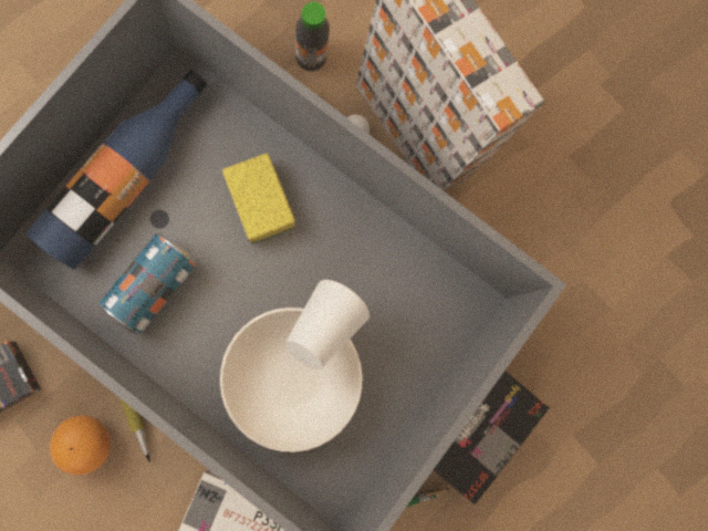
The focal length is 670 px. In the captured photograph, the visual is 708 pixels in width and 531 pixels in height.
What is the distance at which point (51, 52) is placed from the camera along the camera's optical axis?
0.924 m

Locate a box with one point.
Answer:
(490, 437)

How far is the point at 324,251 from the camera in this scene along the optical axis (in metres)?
0.920

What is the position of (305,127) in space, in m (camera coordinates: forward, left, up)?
(0.869, 0.062, 0.178)

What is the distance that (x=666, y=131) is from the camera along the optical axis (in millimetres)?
990

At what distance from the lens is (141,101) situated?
0.924 meters

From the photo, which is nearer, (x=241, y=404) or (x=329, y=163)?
(x=241, y=404)

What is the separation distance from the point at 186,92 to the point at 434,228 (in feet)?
1.218

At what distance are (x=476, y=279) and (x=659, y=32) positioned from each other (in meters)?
0.460

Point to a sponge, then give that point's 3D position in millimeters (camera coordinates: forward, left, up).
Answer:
(259,198), at (880, 124, 88)

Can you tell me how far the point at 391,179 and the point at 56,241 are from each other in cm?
42.0

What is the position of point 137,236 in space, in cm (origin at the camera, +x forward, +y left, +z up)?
(89.9, 29.3, 4.0)

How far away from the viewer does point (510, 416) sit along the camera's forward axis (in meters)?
0.858

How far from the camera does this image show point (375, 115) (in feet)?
3.132

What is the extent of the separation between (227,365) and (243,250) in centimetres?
16.0

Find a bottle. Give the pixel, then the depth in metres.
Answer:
[312, 37], 0.859 metres

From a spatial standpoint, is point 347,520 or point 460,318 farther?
point 460,318

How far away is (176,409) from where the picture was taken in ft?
2.653

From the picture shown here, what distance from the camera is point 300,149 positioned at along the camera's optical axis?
36.82 inches
